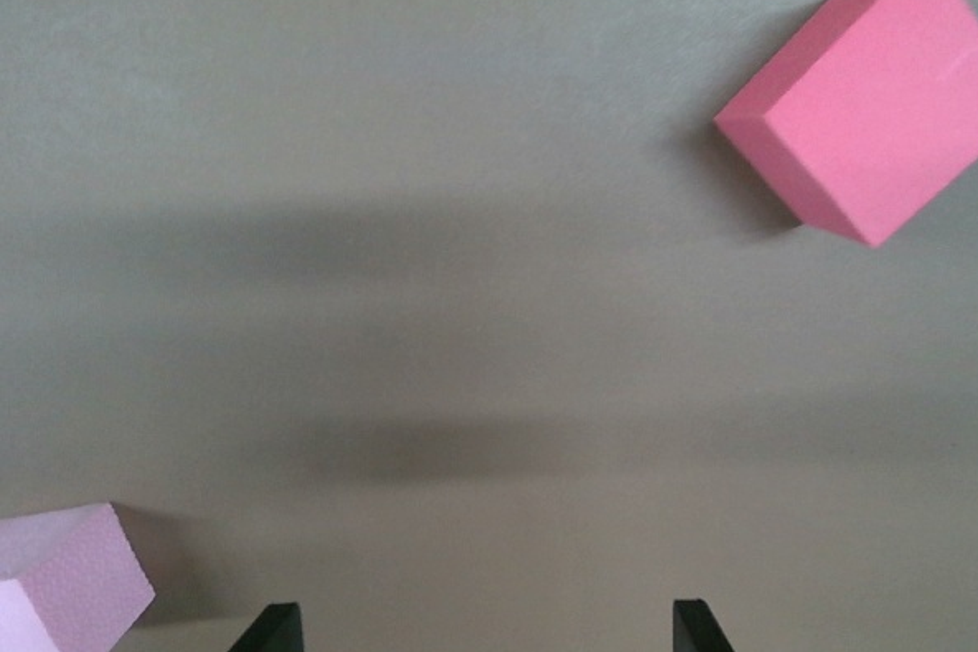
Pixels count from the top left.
If y increases upward from the bottom of the image, is the y of the red cube at (874, 103) minus the y of the pink block at (58, 600) positive or negative?
=> positive
To get the red cube at (874, 103) more centred, should the arm rotate the camera a bit right?
=> yes
Sorting the image centre and the red cube at (874, 103) by x descending, which comes first, the object or the centre?
=> the object
Gripper shoves the pink block at (58, 600) sideways, camera view: which way does it go, left or right?
=> left
To push the pink block at (58, 600) off the nearer of the photo's left and right edges, which side of it do I poke, left or right?
=> right
